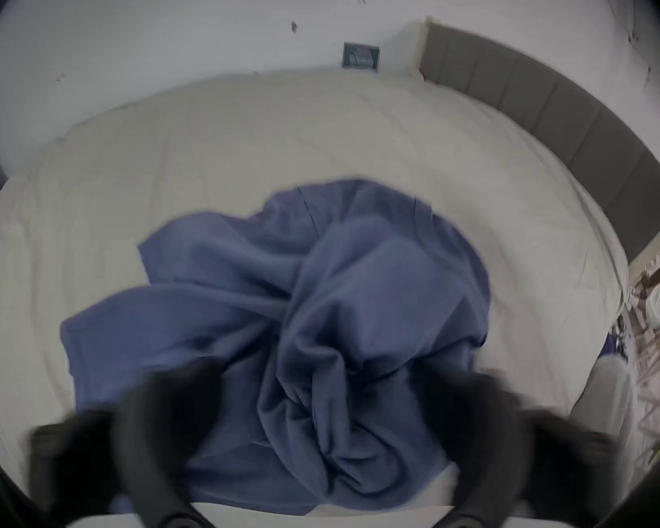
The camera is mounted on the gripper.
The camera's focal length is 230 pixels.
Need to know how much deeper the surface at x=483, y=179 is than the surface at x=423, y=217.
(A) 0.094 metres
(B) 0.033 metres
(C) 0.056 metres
(A)
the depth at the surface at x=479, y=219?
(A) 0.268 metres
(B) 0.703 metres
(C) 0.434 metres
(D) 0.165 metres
(A)
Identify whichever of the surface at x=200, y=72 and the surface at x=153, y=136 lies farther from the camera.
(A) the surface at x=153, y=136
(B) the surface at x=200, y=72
(B)
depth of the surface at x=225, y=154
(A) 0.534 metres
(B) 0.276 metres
(B)
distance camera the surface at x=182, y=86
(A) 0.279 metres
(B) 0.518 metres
(B)
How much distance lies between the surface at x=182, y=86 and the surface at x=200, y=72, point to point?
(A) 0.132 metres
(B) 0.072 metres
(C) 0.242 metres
(A)
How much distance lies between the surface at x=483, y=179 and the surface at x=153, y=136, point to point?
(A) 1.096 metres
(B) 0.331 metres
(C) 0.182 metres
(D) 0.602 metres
(D)
